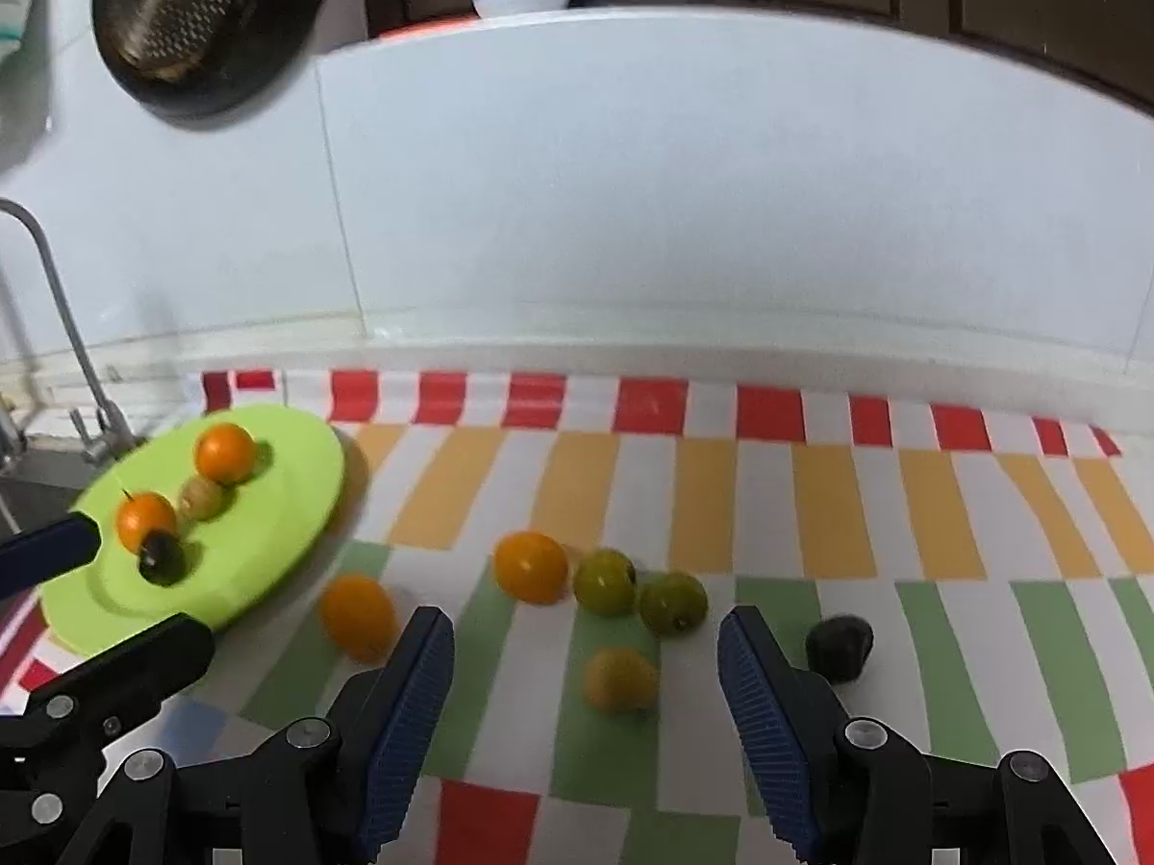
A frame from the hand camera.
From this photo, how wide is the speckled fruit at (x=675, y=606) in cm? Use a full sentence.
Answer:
To grasp the speckled fruit at (x=675, y=606), the gripper must open about 2.8 cm.
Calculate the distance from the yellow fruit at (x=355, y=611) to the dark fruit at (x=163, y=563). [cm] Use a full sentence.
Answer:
The Euclidean distance from the yellow fruit at (x=355, y=611) to the dark fruit at (x=163, y=563) measures 13.2 cm.
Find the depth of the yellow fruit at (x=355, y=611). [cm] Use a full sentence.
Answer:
The yellow fruit at (x=355, y=611) is at a depth of 22.7 cm.
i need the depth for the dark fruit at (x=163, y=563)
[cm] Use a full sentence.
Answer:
The dark fruit at (x=163, y=563) appears at a camera distance of 25.3 cm.
